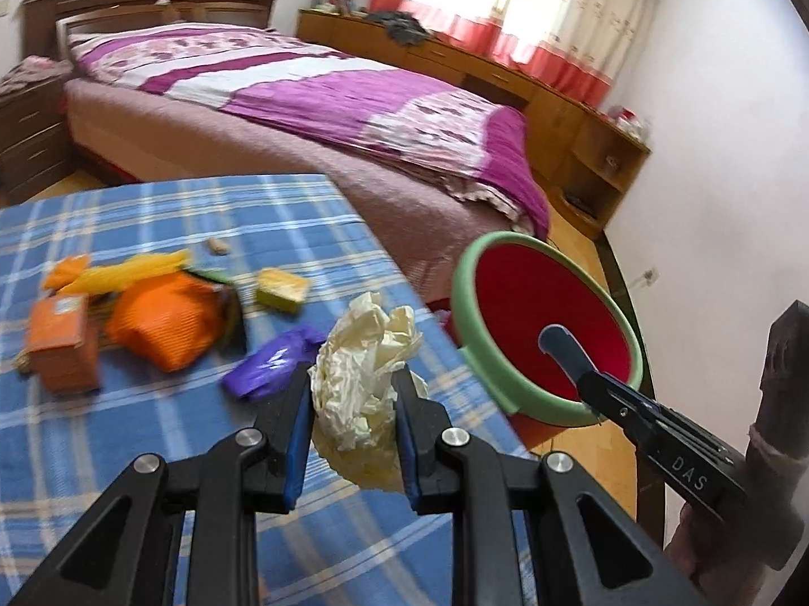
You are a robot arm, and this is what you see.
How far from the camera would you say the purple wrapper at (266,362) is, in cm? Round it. approximately 21 cm
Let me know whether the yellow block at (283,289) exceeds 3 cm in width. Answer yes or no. yes
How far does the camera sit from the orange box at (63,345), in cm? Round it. approximately 14 cm
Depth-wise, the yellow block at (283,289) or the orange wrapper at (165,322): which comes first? the orange wrapper
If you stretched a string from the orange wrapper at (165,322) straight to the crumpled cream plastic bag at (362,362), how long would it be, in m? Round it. approximately 0.15 m
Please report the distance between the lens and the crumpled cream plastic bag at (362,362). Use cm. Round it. approximately 11 cm
